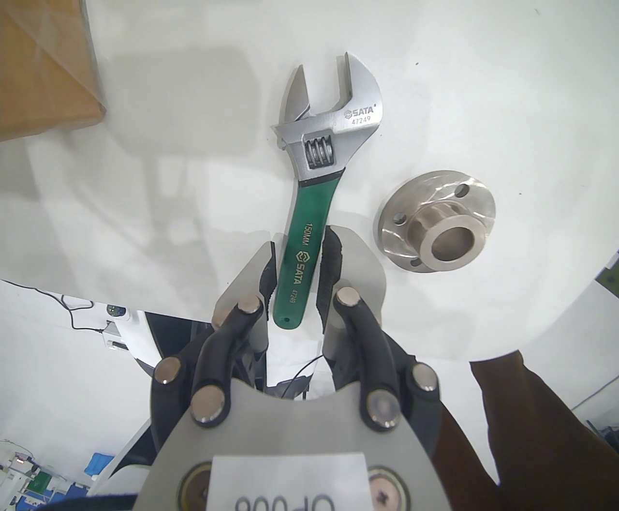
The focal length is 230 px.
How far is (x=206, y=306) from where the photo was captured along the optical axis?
171mm

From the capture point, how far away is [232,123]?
0.11 m

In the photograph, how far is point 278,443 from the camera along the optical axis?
52 millimetres

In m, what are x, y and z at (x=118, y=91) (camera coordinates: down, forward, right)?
(-0.073, 0.102, -0.084)

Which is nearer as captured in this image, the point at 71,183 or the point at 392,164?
the point at 392,164

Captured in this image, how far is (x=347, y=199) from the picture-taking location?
119 millimetres

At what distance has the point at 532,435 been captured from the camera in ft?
1.19

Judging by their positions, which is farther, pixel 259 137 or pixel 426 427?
pixel 259 137

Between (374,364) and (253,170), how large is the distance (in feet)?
0.33

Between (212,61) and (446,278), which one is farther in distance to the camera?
(446,278)

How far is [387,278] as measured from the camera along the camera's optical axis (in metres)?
0.14

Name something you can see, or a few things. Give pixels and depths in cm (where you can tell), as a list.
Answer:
- white table (483,71): 8.6 cm
- wrench (316,187): 11.2 cm
- box (39,63)

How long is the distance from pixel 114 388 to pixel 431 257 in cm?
203.8

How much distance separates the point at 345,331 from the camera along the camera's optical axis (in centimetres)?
8.0

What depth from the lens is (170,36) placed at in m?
0.09

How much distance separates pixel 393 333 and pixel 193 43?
202 mm

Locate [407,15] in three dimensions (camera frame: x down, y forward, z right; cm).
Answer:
(-8.9, 7.9, 4.2)

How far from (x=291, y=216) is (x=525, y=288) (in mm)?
158
